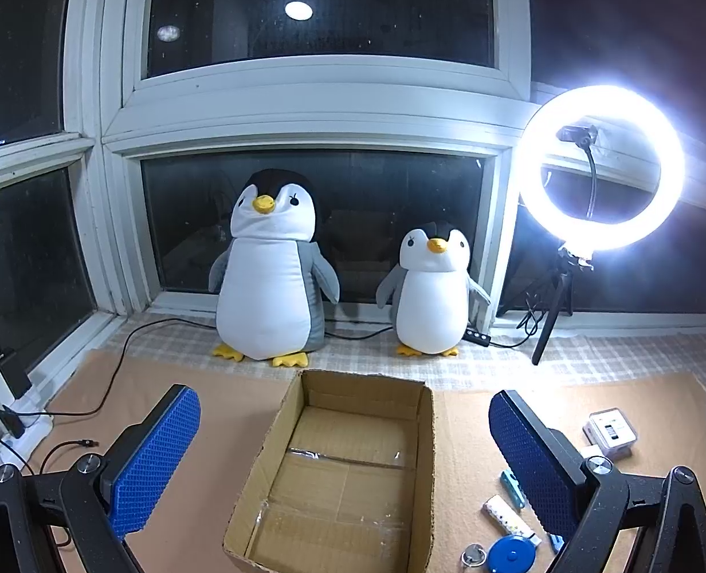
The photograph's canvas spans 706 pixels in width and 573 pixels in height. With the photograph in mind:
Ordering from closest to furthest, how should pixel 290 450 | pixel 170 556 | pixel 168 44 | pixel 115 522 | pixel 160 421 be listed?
pixel 115 522 < pixel 160 421 < pixel 170 556 < pixel 290 450 < pixel 168 44

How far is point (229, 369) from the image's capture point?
0.524 metres

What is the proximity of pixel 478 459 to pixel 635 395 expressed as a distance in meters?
0.339

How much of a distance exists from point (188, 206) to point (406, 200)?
407 millimetres

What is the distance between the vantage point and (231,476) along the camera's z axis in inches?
13.73

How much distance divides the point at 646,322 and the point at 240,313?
2.946 feet

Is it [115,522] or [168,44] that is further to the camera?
[168,44]

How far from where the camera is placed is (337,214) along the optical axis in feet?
1.982

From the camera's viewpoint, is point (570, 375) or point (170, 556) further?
point (570, 375)

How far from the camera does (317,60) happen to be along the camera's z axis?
0.439 meters

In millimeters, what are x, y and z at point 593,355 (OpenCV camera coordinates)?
(464, 133, 555)

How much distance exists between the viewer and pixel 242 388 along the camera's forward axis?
0.486 metres

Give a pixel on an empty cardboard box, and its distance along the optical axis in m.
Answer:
(418, 473), 0.349 m

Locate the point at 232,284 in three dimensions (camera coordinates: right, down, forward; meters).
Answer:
(-0.184, -0.003, 0.519)

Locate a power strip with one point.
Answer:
(30, 440)

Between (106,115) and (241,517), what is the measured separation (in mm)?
659

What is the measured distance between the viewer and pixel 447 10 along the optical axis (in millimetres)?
404

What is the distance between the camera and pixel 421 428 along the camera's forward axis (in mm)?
398

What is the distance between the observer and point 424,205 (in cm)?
58.5
